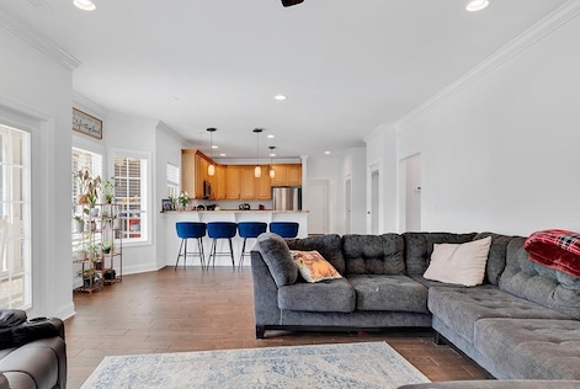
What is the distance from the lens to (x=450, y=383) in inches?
52.7

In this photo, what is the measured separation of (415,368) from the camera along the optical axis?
2382mm

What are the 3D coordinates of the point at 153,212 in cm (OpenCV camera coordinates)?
(-244, 33, 597)

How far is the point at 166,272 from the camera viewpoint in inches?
226

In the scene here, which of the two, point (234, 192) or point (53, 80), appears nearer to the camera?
point (53, 80)

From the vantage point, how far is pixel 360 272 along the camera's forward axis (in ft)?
11.5

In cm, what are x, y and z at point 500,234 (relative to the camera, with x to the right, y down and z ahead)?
(208, 41, 350)

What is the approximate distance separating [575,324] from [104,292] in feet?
15.7

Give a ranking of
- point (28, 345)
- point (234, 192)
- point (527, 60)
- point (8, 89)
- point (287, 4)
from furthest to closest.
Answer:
point (234, 192)
point (527, 60)
point (8, 89)
point (287, 4)
point (28, 345)

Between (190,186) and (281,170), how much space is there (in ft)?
10.0

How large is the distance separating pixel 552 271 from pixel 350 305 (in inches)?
57.0

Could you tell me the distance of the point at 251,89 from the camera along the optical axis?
4.49 meters

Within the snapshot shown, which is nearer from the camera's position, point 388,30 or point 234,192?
point 388,30

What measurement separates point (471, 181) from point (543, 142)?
1080mm

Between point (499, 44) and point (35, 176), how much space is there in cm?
449

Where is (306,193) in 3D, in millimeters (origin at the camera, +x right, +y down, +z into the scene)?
(428, 5, 9790)

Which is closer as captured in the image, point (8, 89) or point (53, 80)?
point (8, 89)

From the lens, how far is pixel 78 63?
11.5 feet

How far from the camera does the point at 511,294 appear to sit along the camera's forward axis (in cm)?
275

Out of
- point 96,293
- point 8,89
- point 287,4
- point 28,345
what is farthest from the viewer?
point 96,293

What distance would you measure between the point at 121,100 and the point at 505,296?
16.6 feet

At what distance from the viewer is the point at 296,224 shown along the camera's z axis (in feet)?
19.8

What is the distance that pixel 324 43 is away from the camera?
3276 millimetres
